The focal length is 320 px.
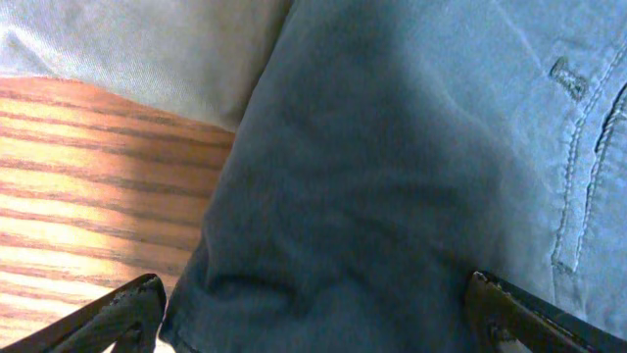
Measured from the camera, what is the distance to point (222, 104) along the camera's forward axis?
0.113 m

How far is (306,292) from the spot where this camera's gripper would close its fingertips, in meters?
0.004

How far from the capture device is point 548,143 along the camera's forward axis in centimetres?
12.3

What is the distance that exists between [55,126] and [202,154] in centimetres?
5.9

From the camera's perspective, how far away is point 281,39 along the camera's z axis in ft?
0.365

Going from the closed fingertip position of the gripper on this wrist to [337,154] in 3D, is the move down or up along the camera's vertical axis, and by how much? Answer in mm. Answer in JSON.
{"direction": "up", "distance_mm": 41}

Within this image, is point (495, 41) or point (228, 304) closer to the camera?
point (228, 304)

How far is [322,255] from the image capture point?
0.331 ft

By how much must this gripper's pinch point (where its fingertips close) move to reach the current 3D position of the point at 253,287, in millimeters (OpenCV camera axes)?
(-18, 0, 2)

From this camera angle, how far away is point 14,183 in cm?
12.3

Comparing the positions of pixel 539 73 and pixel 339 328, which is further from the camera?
pixel 539 73

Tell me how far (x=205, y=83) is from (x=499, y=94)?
10.8cm

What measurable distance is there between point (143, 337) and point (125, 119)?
0.282 ft

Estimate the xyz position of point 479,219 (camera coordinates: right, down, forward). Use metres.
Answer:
(0.054, 0.014, 0.105)

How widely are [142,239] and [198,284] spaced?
0.143 ft

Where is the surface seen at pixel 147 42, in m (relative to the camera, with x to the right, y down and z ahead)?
(-0.057, -0.045, 0.106)

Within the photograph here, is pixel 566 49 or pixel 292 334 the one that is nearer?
pixel 292 334

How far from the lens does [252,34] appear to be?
11.3 cm

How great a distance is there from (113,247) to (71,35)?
77 mm

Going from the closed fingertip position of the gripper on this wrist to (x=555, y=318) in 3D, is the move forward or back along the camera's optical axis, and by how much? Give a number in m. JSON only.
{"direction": "back", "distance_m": 0.029}

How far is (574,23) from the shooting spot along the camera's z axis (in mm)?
123

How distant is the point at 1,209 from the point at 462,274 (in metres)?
0.171

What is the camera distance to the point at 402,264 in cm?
10.3

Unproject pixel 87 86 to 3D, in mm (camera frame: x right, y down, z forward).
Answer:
(-93, -37, 129)

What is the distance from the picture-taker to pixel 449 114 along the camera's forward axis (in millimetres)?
109
